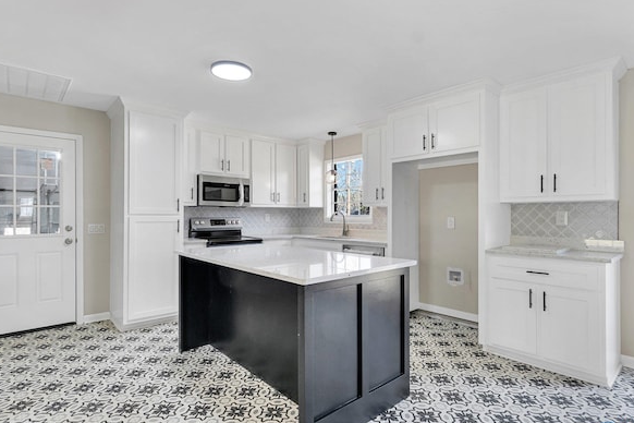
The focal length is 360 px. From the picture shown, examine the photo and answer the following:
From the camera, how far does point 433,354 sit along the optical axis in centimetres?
309

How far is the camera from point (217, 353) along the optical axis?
3135mm

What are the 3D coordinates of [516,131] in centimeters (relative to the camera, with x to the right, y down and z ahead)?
(181, -73, 326)

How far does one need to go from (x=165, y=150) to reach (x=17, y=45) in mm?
1616

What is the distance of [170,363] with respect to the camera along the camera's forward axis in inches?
115

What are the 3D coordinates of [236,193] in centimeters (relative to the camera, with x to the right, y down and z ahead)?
(-112, -25, 501)

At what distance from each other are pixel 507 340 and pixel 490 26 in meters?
2.44

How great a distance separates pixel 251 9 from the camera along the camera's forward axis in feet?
6.88

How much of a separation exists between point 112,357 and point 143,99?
2459 millimetres

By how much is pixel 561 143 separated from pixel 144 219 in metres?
4.04

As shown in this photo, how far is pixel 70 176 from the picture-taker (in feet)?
12.9

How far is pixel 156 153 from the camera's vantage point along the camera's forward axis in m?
3.94

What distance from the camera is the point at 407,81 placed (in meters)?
3.21

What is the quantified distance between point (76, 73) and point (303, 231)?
3.94m

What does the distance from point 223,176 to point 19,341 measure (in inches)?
109

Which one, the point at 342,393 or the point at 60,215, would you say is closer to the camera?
the point at 342,393

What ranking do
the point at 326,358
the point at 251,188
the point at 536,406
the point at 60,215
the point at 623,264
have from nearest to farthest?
the point at 326,358
the point at 536,406
the point at 623,264
the point at 60,215
the point at 251,188

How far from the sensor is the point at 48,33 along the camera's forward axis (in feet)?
7.75

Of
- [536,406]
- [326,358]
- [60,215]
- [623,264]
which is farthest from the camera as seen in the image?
[60,215]

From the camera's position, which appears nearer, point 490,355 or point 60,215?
point 490,355

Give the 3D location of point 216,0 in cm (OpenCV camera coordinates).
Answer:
(-56, -118, 202)

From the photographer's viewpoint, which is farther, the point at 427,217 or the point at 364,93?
the point at 427,217

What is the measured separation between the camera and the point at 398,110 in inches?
153
